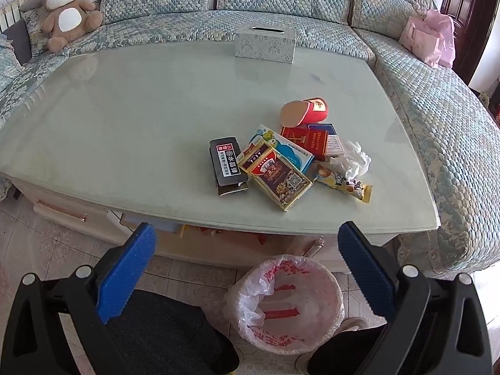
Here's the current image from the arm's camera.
The longest side of the red paper cup is approximately 105 millimeters.
For the red paper cup versus the tissue box at (264, 44), the deeper object is the tissue box.
